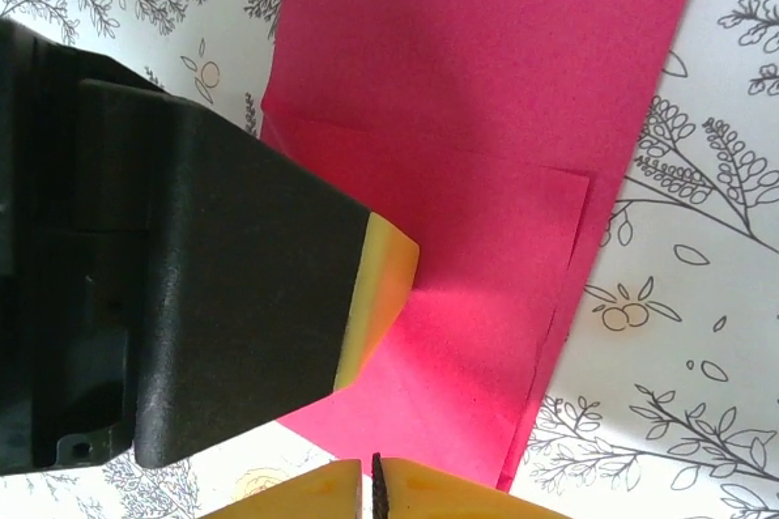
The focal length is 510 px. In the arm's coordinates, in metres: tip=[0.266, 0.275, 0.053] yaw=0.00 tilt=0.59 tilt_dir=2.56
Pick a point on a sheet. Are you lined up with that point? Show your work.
Sheet: at (505, 144)
Where the gripper would land: (450, 407)
Error right in the picture: about 0.013 m
Error up in the picture: about 0.064 m
Picture right, in the arm's axes = (cos(yaw), sin(yaw)) = (cos(0.00), sin(0.00)) = (1.000, 0.000)
Picture up, in the arm's axes = (-sin(yaw), cos(yaw)) = (0.000, 1.000)
Move = error right * picture right + error up * picture up = 0.013 * (1.000, 0.000) + 0.064 * (0.000, 1.000) = (0.013, 0.064) m
New position = tip + move = (0.266, 0.275) + (0.013, 0.064) = (0.279, 0.339) m
Length of the move = sqrt(0.013^2 + 0.064^2) = 0.065 m
Lined up (within 0.02 m)? 0.065 >= 0.02, so no
